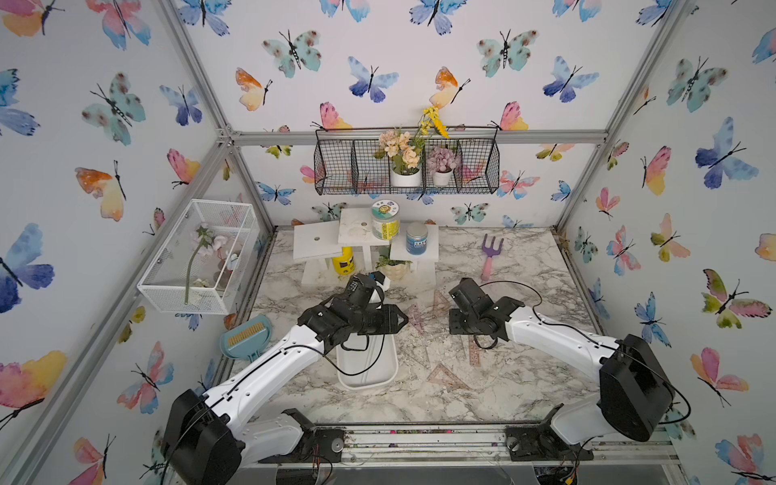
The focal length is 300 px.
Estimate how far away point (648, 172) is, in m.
0.83
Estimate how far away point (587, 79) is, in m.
0.85
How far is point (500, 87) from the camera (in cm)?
86.4
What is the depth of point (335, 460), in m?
0.73
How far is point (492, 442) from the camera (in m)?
0.77
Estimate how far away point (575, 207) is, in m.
1.16
